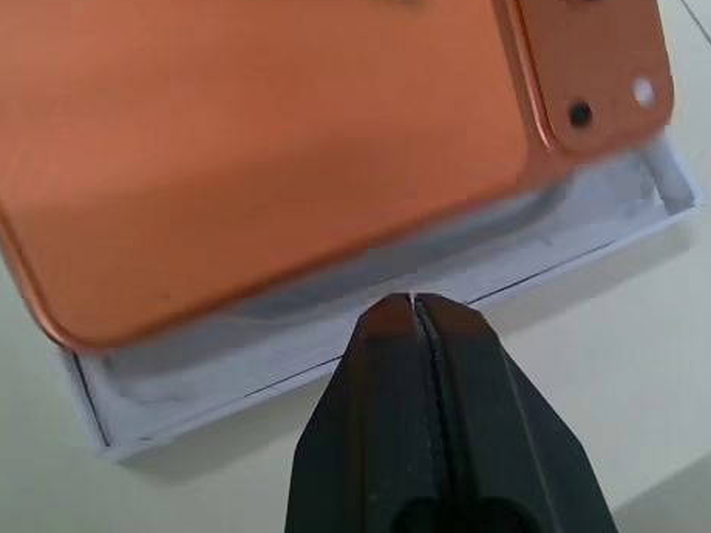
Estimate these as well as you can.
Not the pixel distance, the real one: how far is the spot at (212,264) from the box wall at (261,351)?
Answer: 0.039 meters.
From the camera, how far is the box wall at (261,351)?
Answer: 0.155 meters.
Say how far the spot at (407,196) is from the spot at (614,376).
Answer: 0.090 meters.
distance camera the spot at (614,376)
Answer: 0.176 meters.
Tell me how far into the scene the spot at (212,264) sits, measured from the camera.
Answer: 0.123 meters.
